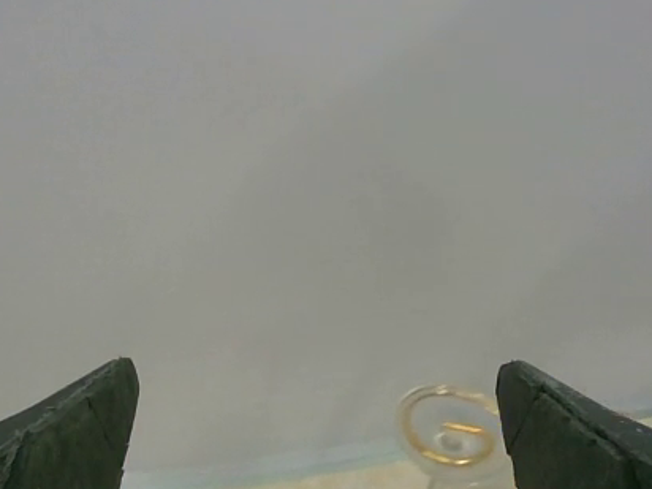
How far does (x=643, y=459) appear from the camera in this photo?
84 millimetres

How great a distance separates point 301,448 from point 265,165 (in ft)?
1.096

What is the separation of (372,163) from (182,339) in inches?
8.61

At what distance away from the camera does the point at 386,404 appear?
24.79 inches

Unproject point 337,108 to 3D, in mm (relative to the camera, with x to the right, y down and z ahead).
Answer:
(8, -93, 435)

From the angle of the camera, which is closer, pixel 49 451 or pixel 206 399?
pixel 49 451

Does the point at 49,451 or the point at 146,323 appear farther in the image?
the point at 146,323

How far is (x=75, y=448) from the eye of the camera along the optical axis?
0.358 feet

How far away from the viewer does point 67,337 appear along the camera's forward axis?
0.496 metres

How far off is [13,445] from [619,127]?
1.664ft

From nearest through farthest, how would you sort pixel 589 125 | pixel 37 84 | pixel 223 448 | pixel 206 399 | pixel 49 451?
pixel 49 451, pixel 37 84, pixel 589 125, pixel 206 399, pixel 223 448

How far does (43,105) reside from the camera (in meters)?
0.388

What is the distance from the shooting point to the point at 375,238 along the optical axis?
507 millimetres

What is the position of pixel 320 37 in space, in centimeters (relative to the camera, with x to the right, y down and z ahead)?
(-0.4, -13.1, 40.4)

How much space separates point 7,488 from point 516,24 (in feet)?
1.400

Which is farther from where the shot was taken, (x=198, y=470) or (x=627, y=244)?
(x=198, y=470)

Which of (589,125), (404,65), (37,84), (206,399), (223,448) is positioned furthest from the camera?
(223,448)

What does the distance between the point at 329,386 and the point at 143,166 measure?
28.8cm

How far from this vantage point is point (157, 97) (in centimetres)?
40.2

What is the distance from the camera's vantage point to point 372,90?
0.433 meters

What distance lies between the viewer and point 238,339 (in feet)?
1.762

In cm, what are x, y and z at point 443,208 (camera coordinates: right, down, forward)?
(9.5, -2.9, 50.5)

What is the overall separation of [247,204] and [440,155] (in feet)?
0.492
